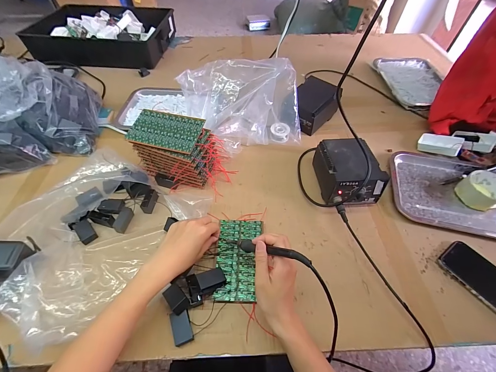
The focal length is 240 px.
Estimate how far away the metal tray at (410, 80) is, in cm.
84.7
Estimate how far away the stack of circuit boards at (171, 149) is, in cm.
56.0
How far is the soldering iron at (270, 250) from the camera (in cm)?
38.6
